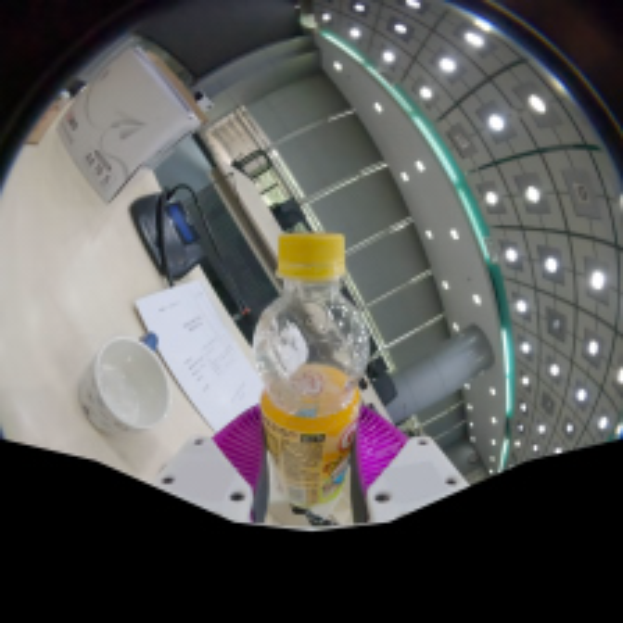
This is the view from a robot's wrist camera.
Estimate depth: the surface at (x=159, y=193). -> about 41 centimeters
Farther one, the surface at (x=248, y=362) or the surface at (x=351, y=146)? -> the surface at (x=351, y=146)
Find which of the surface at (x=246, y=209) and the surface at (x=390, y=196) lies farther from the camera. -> the surface at (x=390, y=196)
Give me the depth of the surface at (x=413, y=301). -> about 579 centimeters
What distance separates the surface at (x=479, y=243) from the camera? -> about 283 centimeters
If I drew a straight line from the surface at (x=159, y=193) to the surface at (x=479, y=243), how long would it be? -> about 377 centimeters
